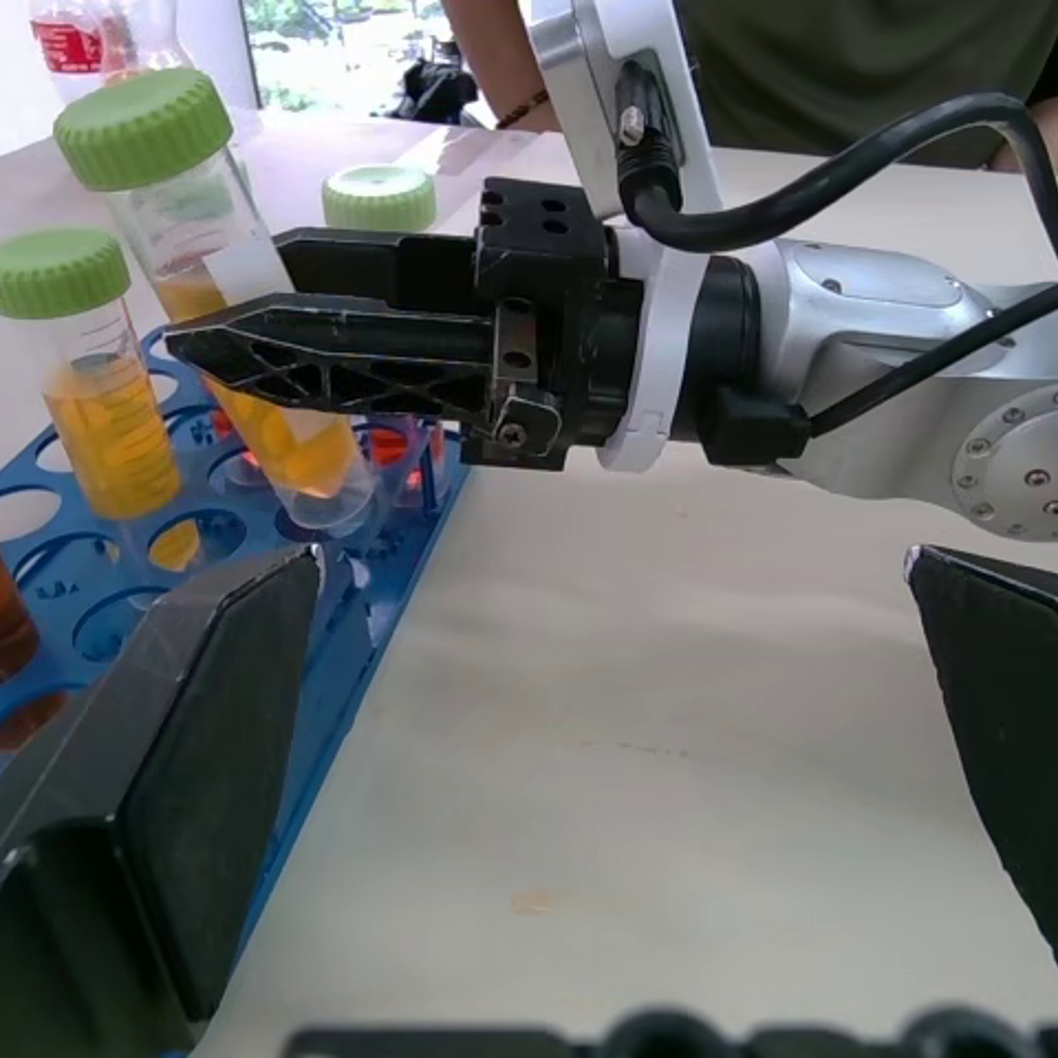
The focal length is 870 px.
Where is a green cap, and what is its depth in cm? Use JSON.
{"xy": [142, 131], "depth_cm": 17.4}
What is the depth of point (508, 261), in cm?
18.0
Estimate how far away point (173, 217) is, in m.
0.189
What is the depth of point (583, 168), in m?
0.179
